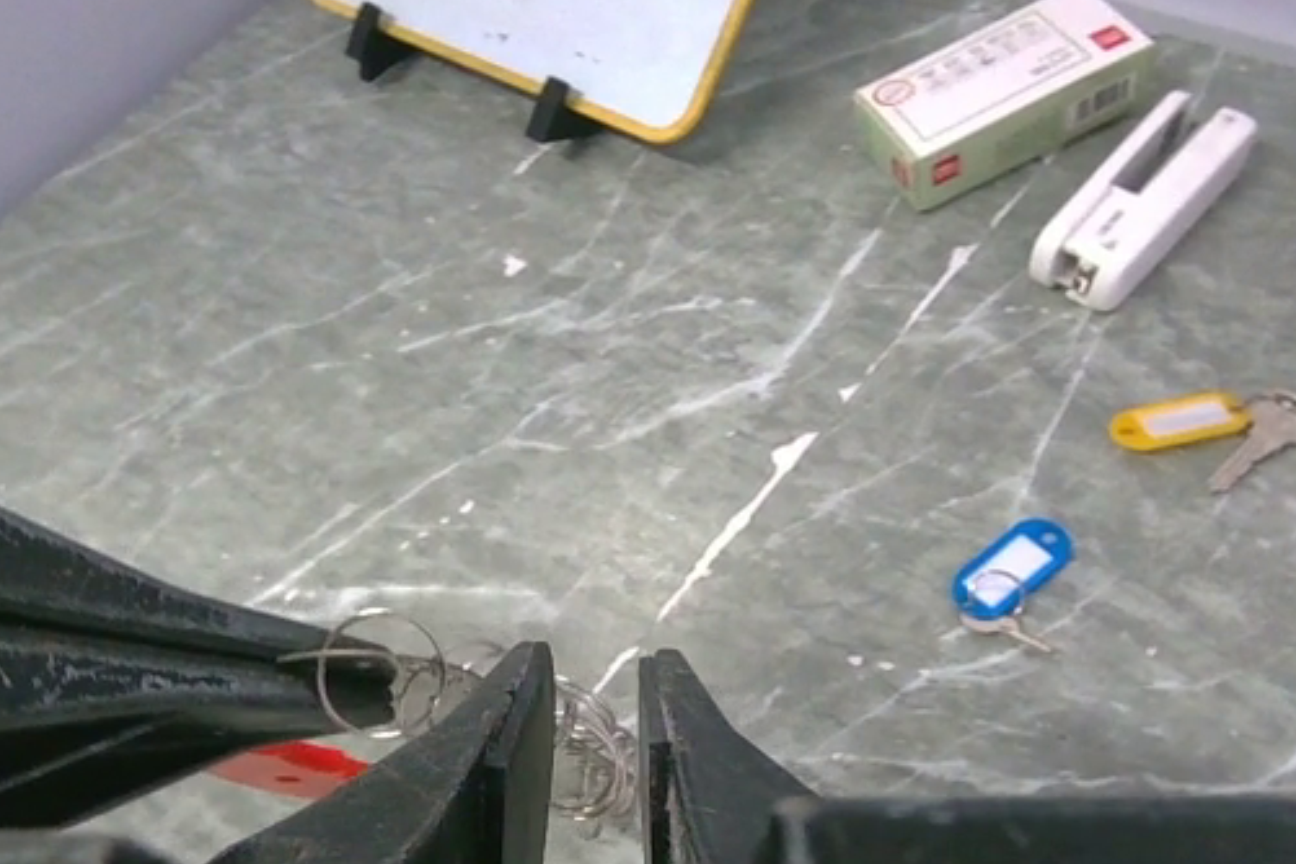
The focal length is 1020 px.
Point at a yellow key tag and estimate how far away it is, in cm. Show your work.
Pixel: (1204, 417)
Endpoints: (1111, 435), (1245, 408)
Size in the image = sqrt((1245 - 1111)**2 + (435 - 408)**2) = 137 px
Physical size ~ 4.8 cm
Distance = focal length * physical size / size in the image = 1020 * 4.8 / 137 = 35.7 cm
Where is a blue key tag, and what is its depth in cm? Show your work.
Pixel: (1020, 562)
Endpoints: (988, 546), (1034, 592)
Size in the image = sqrt((1034 - 988)**2 + (592 - 546)**2) = 65 px
Physical size ~ 2.3 cm
Distance = focal length * physical size / size in the image = 1020 * 2.3 / 65 = 36.1 cm
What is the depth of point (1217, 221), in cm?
41.6
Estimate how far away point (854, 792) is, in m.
0.344
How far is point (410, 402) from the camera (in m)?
0.466
